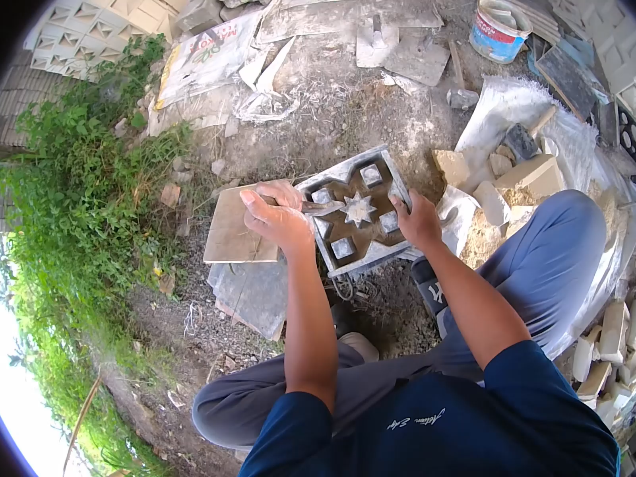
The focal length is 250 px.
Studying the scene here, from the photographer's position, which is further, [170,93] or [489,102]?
[170,93]

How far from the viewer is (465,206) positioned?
51.5 centimetres

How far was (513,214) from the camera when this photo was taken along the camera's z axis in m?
0.500

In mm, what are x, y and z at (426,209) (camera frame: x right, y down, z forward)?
(217, -60, 457)

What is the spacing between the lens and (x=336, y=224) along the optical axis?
23.23 inches

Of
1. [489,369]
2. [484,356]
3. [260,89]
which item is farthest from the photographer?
[260,89]

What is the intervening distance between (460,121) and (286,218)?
59.5 centimetres

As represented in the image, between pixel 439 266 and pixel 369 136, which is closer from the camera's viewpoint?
pixel 439 266

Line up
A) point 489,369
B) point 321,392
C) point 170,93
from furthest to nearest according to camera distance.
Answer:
point 170,93 → point 321,392 → point 489,369

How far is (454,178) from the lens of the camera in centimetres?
55.3

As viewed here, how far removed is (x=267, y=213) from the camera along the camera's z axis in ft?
0.887

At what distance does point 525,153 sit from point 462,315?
1.728 ft

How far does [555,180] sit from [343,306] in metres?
0.714

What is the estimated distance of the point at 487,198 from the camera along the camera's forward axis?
0.498 meters

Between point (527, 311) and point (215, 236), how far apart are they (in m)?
0.756

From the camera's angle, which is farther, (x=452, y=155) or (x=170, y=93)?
(x=170, y=93)

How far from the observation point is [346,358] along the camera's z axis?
0.529 m

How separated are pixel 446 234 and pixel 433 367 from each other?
0.333 m

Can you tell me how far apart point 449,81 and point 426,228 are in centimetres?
50.6

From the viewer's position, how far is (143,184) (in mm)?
790

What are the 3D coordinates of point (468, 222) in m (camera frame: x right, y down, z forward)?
(0.378, -0.043, 0.535)

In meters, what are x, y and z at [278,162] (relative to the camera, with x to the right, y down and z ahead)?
(-0.122, -0.233, 0.720)

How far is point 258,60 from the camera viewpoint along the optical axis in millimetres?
695
